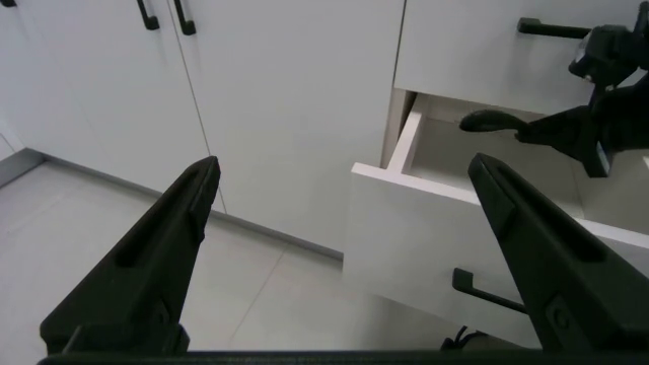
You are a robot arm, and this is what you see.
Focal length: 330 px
For this image, determine the depth of pixel (638, 162). [cm] Just the number.
44
which is deeper pixel (301, 302) or pixel (642, 220)
pixel (301, 302)
I'm checking: pixel (574, 85) further than 58 cm from the camera? Answer yes or no.
no
